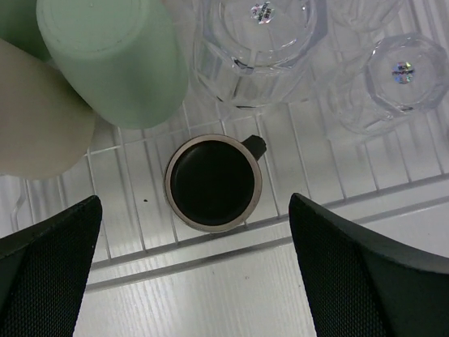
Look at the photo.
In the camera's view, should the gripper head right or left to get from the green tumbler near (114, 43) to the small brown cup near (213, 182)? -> right
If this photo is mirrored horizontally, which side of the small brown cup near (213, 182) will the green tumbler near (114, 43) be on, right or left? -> right
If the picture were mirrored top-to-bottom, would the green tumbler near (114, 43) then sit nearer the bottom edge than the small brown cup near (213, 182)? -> yes
